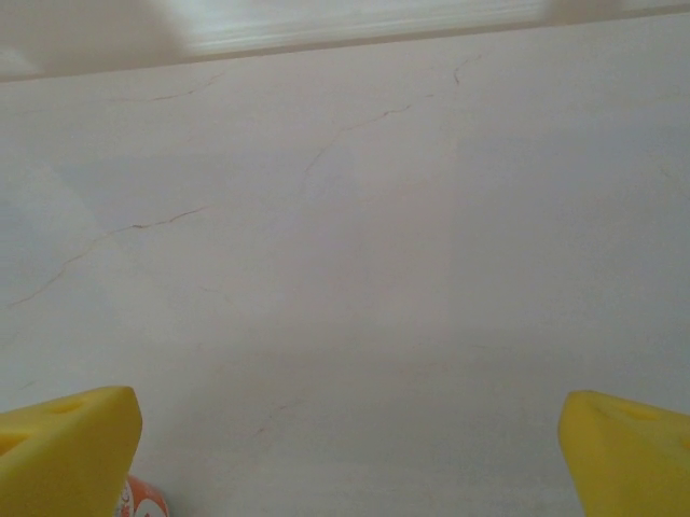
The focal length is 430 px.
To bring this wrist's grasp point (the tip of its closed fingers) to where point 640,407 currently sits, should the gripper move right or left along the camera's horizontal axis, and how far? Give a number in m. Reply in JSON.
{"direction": "right", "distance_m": 0.056}

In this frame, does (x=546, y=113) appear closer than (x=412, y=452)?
No

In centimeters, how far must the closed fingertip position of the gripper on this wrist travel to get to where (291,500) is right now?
8.2

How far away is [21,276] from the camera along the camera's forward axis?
0.254 meters

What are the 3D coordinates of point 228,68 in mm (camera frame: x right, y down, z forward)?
(-109, -181, 400)

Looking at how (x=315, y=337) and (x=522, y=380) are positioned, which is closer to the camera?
(x=522, y=380)

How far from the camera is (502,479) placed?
0.147m

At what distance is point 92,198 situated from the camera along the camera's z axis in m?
0.295

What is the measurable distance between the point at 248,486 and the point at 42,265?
0.196 m

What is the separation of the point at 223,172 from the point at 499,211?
0.593 feet

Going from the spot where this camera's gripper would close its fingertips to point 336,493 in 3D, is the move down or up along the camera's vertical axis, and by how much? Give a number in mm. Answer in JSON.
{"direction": "down", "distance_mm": 51}

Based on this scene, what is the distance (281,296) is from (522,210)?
0.446ft

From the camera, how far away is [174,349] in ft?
0.665

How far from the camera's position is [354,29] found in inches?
16.02

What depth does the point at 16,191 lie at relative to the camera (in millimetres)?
316

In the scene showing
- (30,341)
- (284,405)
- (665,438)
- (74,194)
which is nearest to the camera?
(665,438)

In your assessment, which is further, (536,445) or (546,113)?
(546,113)

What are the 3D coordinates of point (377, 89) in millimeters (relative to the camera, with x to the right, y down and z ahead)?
(27, -132, 332)

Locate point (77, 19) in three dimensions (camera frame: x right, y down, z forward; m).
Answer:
(-0.272, -0.245, 0.430)

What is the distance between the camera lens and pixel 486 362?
6.92 inches

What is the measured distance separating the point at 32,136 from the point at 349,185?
30.5 centimetres

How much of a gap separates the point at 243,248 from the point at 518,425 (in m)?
0.163

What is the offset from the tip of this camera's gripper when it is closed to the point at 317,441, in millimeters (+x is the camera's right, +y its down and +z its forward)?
(-11, 38, 71)

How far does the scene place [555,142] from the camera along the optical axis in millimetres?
260

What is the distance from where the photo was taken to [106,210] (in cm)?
28.3

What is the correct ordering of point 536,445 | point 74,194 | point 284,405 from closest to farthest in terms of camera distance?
point 536,445
point 284,405
point 74,194

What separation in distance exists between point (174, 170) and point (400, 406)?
230 millimetres
